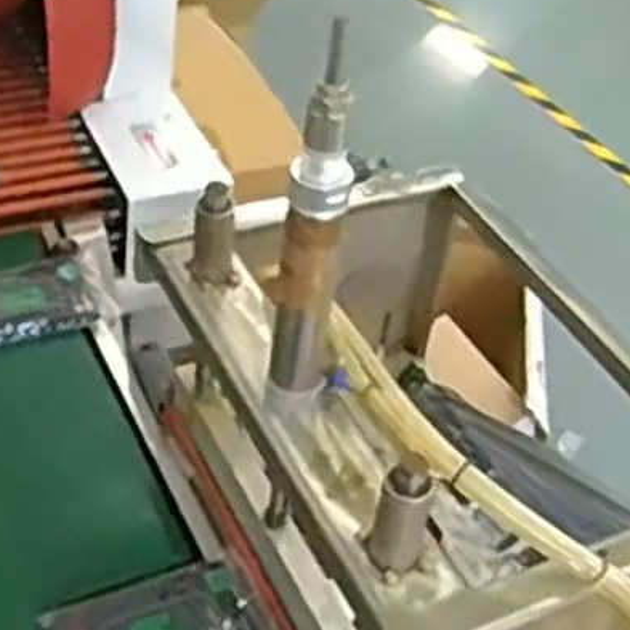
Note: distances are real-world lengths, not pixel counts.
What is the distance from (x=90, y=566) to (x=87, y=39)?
602 millimetres

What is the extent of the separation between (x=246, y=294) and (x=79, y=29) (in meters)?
0.538

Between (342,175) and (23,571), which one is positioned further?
(23,571)

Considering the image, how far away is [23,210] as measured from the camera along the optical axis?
1150 mm

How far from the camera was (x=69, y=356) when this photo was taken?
996 millimetres

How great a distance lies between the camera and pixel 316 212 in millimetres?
619

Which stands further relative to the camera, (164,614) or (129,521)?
(129,521)

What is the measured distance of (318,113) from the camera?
588 mm

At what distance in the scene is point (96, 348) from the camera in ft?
3.297

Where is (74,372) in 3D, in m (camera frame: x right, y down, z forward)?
(-0.207, 0.049, 0.986)

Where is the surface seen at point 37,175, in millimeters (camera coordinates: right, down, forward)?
(-293, -147, 1195)

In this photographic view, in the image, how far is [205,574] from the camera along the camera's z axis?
2.758ft

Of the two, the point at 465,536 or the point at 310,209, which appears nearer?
the point at 310,209

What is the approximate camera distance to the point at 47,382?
979 mm

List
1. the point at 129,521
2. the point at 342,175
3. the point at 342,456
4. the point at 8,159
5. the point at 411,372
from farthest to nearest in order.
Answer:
the point at 8,159 > the point at 411,372 > the point at 129,521 > the point at 342,456 > the point at 342,175

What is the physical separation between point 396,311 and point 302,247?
397 mm

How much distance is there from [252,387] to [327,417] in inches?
2.30

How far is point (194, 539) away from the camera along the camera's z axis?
879 mm

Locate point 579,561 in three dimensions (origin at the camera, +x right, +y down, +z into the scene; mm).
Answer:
(147, 137, 650)

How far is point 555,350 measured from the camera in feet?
6.807

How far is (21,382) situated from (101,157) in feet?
1.102

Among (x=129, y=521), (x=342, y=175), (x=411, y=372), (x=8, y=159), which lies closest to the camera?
(x=342, y=175)

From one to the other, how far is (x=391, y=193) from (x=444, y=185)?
0.044m
